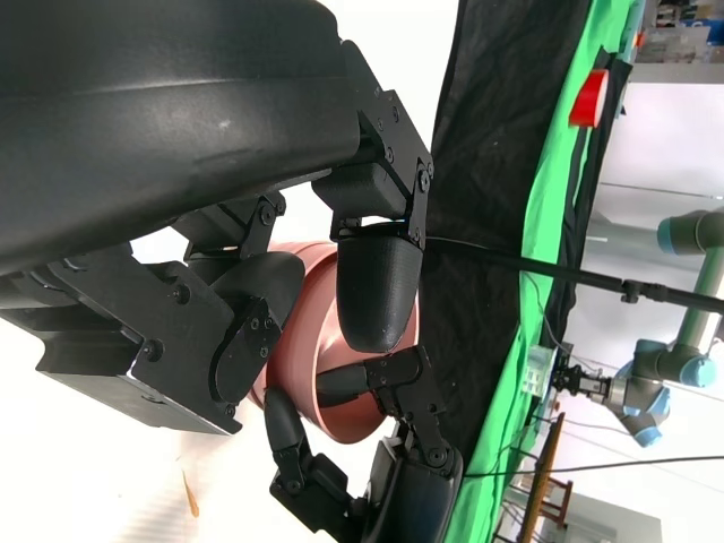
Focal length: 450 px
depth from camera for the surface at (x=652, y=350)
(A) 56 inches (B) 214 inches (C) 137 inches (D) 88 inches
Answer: A
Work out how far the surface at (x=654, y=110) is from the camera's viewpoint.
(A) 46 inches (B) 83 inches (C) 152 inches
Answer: B
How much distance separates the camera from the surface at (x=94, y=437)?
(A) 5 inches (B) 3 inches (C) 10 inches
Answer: C
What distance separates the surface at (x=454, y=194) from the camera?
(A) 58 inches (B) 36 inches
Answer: B
